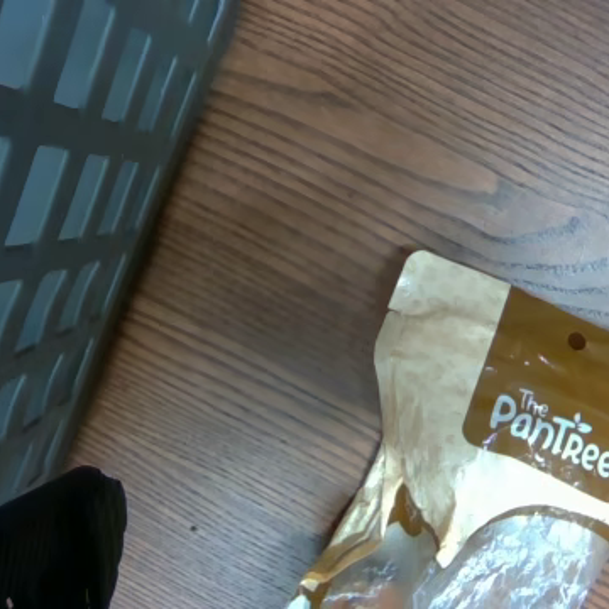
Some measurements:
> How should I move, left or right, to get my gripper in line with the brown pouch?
right
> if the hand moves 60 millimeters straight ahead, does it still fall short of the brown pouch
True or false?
true
